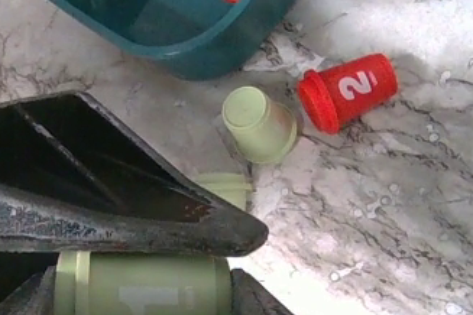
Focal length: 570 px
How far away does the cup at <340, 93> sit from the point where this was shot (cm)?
28 cm
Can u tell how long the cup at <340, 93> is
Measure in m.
0.05 m
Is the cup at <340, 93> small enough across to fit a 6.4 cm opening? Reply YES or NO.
YES
